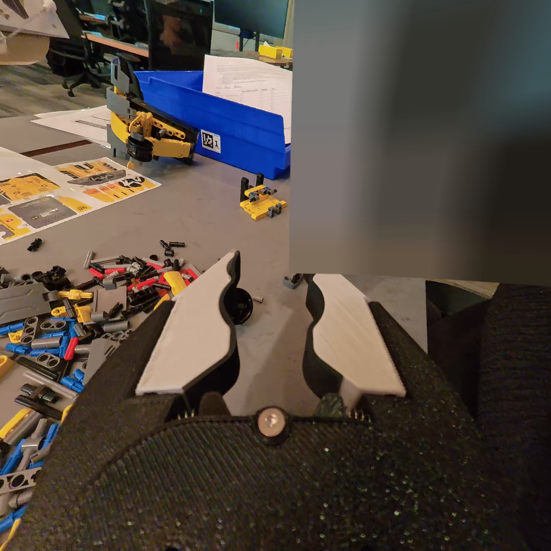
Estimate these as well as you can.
<question>Need depth of point <3, 164> from the camera. No need to be exact. Reply in plain English.</question>
<answer>As far as I can tell, point <3, 164> is 0.31 m from the camera.</answer>
<question>Need depth of point <485, 366> from the camera. No need to be exact. Reply in plain English.</question>
<answer>As far as I can tell, point <485, 366> is 0.18 m from the camera.</answer>
<question>Need depth of point <285, 352> from the camera. No need to be exact. Reply in plain English.</question>
<answer>As far as I can tell, point <285, 352> is 0.19 m from the camera.</answer>
<question>Need depth of point <411, 299> from the camera. No need to be exact. Reply in plain English.</question>
<answer>As far as I can tell, point <411, 299> is 0.26 m from the camera.</answer>
<question>Need depth of point <364, 461> from the camera. No need to be exact. Reply in plain English.</question>
<answer>As far as I can tell, point <364, 461> is 0.05 m from the camera.</answer>
<question>Need depth of point <543, 527> from the camera. No need to be exact. Reply in plain English.</question>
<answer>As far as I can tell, point <543, 527> is 0.11 m from the camera.</answer>
<question>How far away does point <122, 304> sit from the point where this was shot? No need to be exact. Reply in plain English.</question>
<answer>Seen from the camera, point <122, 304> lies at a depth of 0.19 m.</answer>
